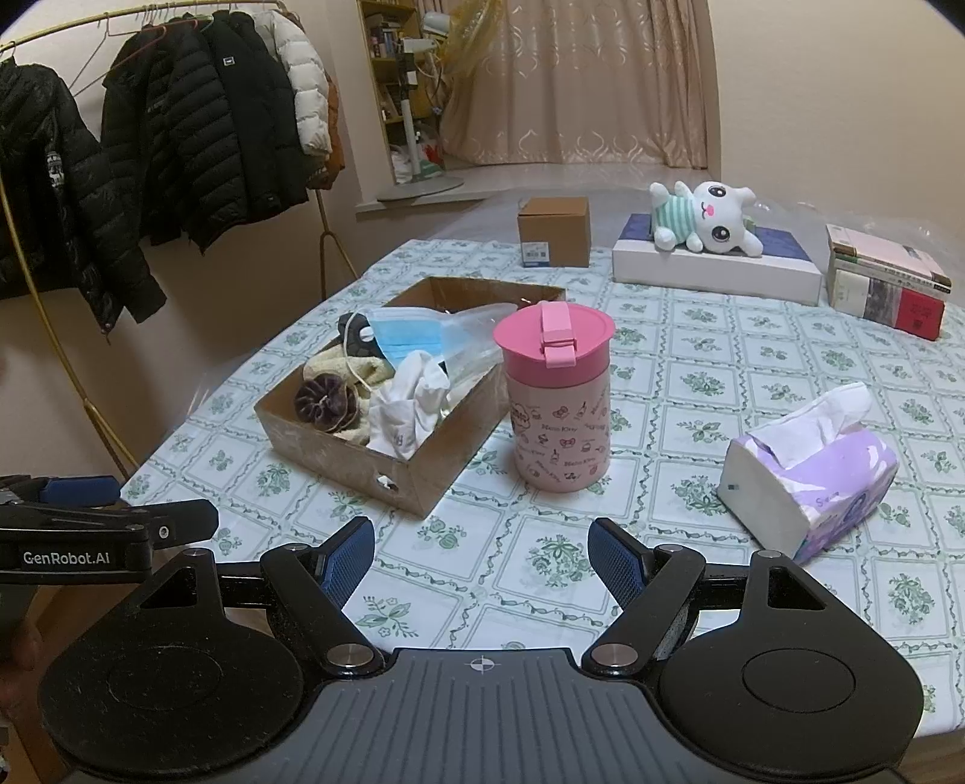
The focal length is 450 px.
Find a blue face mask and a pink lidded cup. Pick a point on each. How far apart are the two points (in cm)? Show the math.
Blue face mask: at (408, 338), depth ≈ 46.8 cm
Pink lidded cup: at (558, 392), depth ≈ 31.8 cm
Difference in the image plane ≈ 14.8 cm
Depth difference = 46.8 − 31.8 = 15.0 cm
Straight-line distance = √(difference in the image plane² + depth difference²) = √(14.8² + 15.0²) = 21.1 cm
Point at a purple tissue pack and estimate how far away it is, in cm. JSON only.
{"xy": [809, 483], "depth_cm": 24.4}
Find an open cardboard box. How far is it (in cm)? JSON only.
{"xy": [362, 465], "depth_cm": 36.5}
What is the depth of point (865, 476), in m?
0.239
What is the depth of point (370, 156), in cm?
172.9
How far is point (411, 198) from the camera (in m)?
1.664
